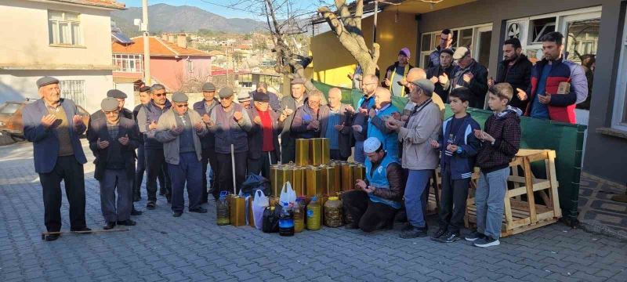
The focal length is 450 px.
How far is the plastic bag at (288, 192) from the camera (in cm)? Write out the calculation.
Edges: (287, 181), (287, 204)
True size: about 29.6 cm
Size in the image = 204 - 181 = 23 px
Distance = focal length * true size / size in the image = 450 * 29.6 / 23 = 579.1 cm
